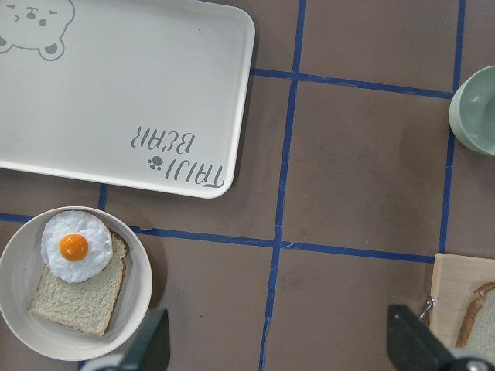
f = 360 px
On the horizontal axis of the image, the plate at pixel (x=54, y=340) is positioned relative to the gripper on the left.
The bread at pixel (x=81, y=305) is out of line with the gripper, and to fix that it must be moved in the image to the right.
